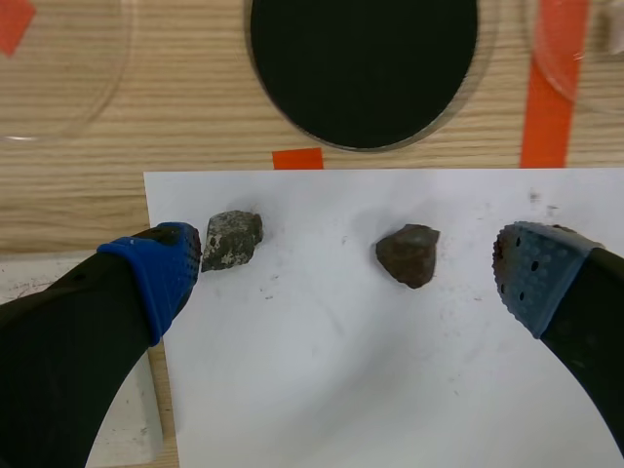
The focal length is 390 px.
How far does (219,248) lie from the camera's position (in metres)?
0.139

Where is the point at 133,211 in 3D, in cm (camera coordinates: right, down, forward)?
(-7.6, -1.2, 15.8)

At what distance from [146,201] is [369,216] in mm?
93

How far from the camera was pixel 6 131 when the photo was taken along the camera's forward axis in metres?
0.148

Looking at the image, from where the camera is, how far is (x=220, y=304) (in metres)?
0.170

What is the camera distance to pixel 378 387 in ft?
0.607

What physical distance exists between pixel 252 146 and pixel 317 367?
0.104 m

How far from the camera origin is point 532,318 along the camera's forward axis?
0.095 metres

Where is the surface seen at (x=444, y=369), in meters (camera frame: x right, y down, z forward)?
(0.062, 0.062, 0.184)

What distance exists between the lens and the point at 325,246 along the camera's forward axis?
0.542 ft

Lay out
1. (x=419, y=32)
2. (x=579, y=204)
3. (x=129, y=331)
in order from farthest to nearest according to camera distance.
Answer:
(x=579, y=204)
(x=419, y=32)
(x=129, y=331)

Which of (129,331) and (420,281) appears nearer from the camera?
(129,331)

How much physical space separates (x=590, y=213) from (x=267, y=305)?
14.7 centimetres

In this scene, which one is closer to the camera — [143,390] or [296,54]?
[296,54]

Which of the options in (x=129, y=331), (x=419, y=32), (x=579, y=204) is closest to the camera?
(x=129, y=331)

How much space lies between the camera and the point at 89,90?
14.6 cm

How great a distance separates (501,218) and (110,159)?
16.5 centimetres

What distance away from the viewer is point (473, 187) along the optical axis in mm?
161

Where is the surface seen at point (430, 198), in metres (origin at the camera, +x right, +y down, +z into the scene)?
(0.048, -0.018, 0.162)

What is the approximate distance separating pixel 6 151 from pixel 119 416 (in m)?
0.120

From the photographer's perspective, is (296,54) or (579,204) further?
(579,204)

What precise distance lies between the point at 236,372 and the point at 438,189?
123 mm

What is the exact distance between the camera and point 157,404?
0.585 ft
